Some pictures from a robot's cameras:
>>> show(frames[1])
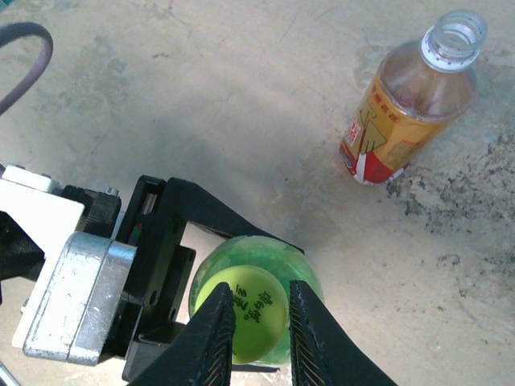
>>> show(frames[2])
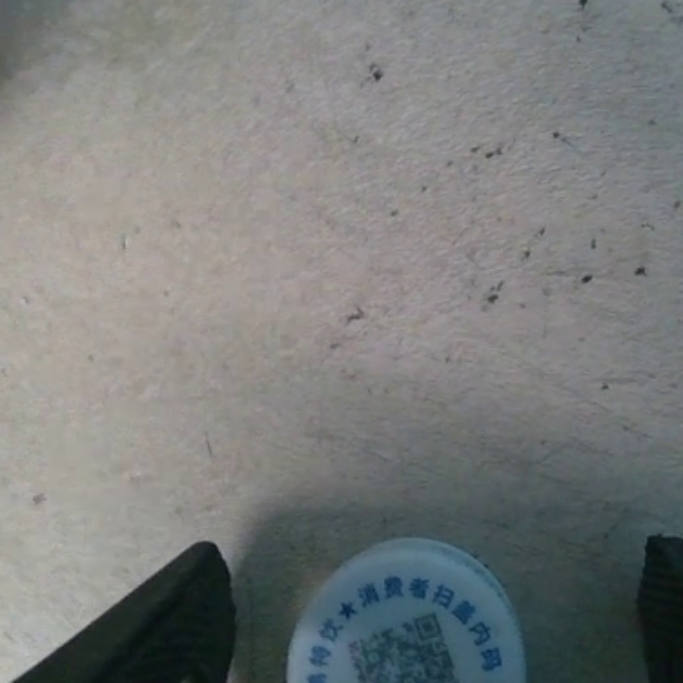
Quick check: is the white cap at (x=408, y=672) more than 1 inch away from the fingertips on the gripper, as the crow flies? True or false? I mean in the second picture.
False.

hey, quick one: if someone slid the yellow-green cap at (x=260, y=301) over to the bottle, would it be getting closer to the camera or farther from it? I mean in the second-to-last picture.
farther

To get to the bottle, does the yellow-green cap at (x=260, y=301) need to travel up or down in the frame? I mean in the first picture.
up

